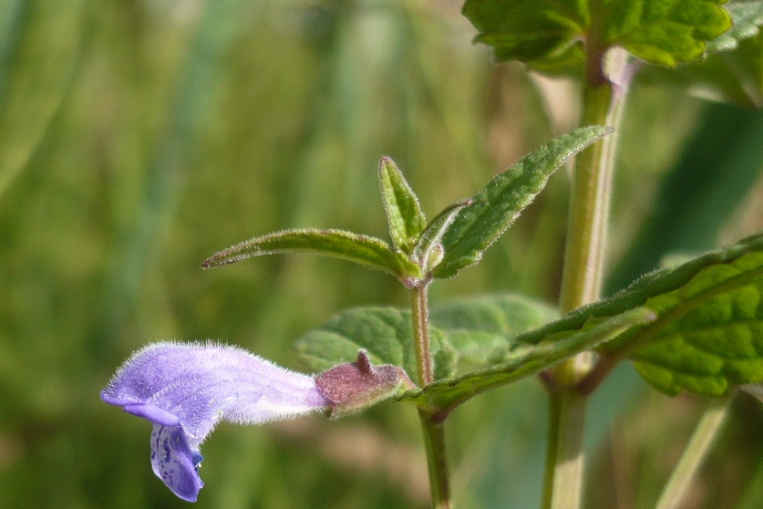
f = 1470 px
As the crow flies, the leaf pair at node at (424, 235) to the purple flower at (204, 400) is 2.1 cm.
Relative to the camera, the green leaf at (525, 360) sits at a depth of 9.2 cm.
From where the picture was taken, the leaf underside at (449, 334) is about 12.3 cm away.
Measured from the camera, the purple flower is 10.8 cm away.
